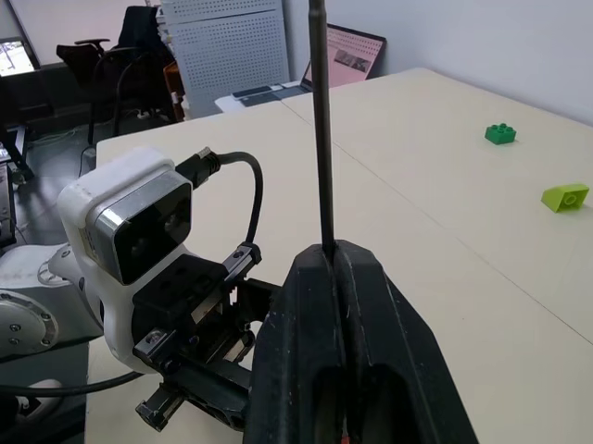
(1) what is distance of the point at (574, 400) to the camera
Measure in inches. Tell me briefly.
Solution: About 10.2 inches from the camera.
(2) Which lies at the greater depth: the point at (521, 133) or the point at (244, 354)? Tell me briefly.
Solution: Farther: the point at (521, 133)
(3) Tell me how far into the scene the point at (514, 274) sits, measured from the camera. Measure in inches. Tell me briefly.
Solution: That's 14.0 inches.
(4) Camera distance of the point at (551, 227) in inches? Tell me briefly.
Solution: 15.9 inches.
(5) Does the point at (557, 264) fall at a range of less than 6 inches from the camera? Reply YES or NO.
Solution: NO
